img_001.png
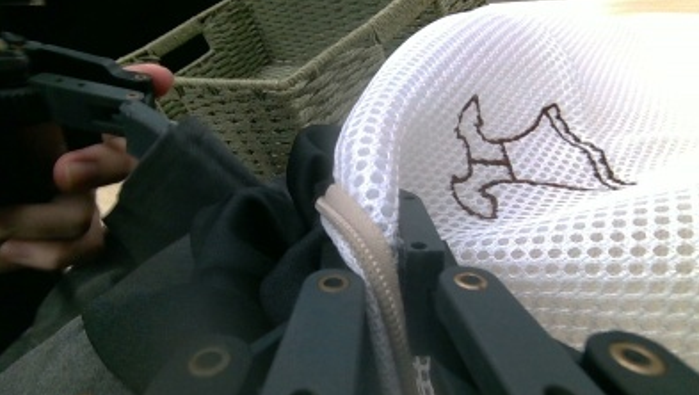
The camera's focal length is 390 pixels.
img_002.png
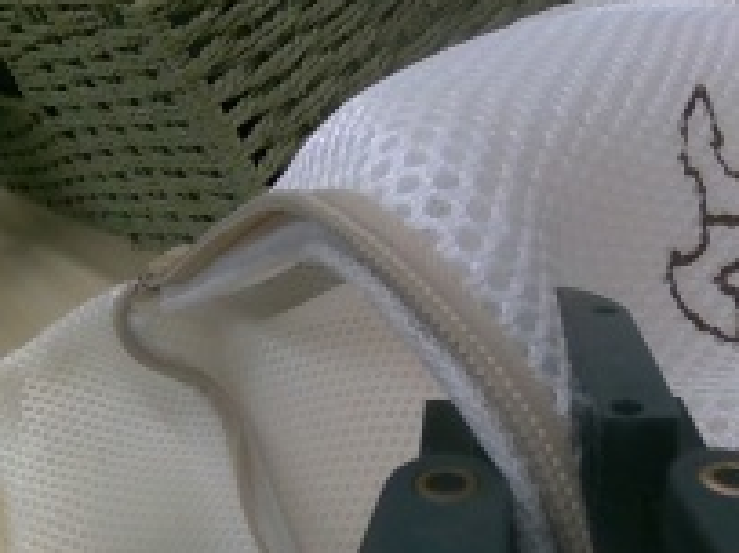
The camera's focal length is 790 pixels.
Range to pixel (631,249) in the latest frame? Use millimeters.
164 millimeters
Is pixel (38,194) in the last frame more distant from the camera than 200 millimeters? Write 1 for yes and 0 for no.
1
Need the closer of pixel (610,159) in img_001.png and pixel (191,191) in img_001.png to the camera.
Pixel (191,191) in img_001.png
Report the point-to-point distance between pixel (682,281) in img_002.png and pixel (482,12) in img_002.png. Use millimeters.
165 millimeters
